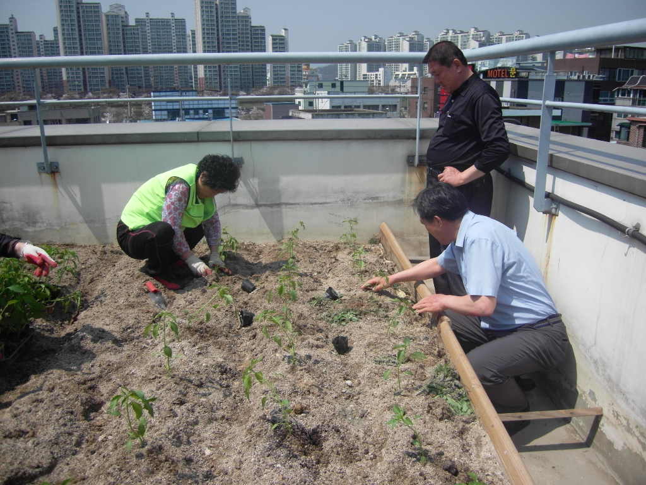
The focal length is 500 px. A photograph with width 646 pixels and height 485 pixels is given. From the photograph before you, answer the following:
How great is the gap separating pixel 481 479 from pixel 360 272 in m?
2.06

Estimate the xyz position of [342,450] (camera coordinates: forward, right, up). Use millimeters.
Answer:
(1992, 79, -823)

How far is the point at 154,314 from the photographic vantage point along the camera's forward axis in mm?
3070

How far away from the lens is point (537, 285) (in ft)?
8.48

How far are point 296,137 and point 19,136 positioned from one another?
2277mm

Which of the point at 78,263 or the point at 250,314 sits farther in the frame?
the point at 78,263

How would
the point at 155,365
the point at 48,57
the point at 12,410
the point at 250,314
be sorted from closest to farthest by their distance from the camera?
the point at 12,410
the point at 155,365
the point at 250,314
the point at 48,57

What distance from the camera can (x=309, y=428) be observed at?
2.07m

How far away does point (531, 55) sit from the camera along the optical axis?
141 inches

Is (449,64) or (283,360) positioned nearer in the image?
(283,360)

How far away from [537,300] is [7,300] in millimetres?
2675

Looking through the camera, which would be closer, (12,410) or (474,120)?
(12,410)

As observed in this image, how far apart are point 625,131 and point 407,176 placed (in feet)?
22.1

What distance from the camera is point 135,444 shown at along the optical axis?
1.92 meters

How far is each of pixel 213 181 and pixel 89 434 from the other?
67.6 inches

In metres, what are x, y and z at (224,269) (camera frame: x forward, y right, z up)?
(3.62, -0.71, -0.20)

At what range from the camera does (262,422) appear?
2.07 m

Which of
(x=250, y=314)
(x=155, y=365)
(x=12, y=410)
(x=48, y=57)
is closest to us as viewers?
(x=12, y=410)

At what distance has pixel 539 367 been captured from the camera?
8.55ft

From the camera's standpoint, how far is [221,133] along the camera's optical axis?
13.8 feet

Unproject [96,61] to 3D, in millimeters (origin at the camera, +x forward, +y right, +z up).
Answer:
(3875, -1747, 1392)

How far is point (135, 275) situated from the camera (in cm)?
354

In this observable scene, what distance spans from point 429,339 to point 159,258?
185cm
